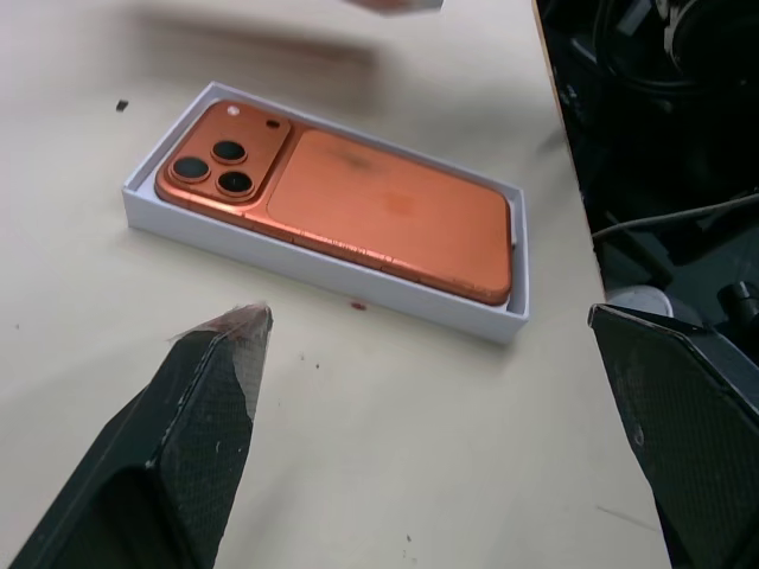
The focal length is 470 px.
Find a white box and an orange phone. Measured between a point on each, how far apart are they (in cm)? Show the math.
White box: at (151, 213), depth ≈ 19.3 cm
Orange phone: at (259, 171), depth ≈ 21.0 cm
Gap in the image plane ≈ 4.6 cm
Depth gap = 21.0 - 19.3 = 1.7 cm
Distance = √(gap in the image plane² + depth gap²) = √(4.6² + 1.7²) = 4.9 cm
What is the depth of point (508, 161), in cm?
30.5
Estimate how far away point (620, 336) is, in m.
0.088
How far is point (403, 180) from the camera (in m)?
0.237
